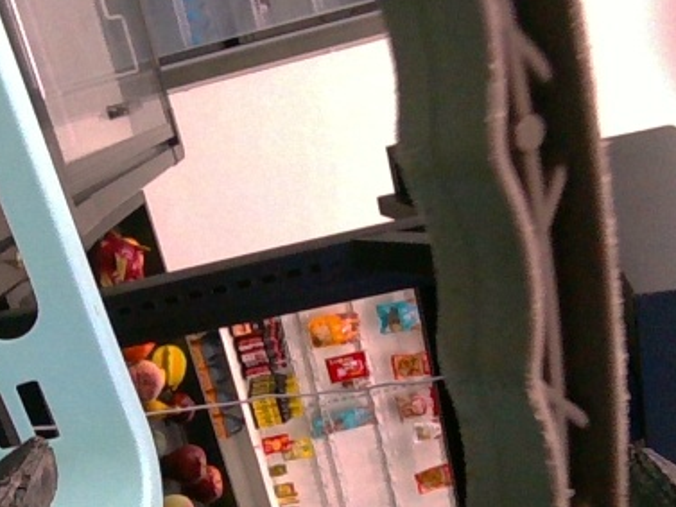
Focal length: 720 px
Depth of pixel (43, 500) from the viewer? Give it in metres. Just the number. 0.092
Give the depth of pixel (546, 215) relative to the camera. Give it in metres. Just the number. 0.078
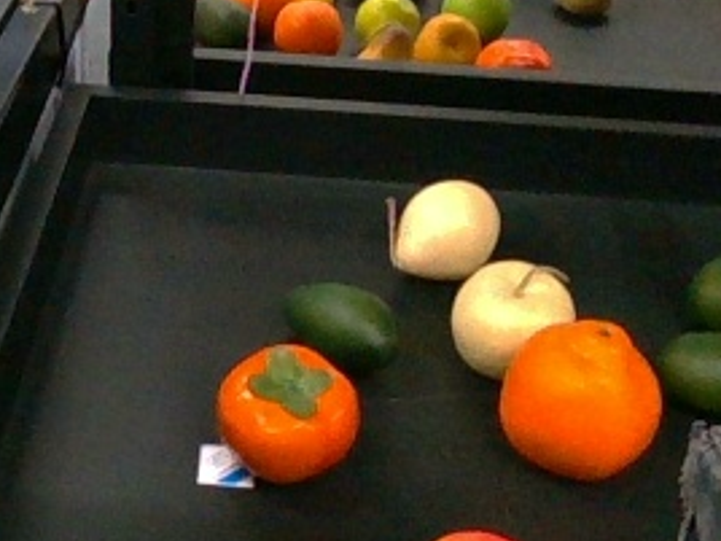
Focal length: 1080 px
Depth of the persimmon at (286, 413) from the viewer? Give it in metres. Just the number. 0.645
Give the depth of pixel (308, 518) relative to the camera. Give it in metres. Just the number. 0.655
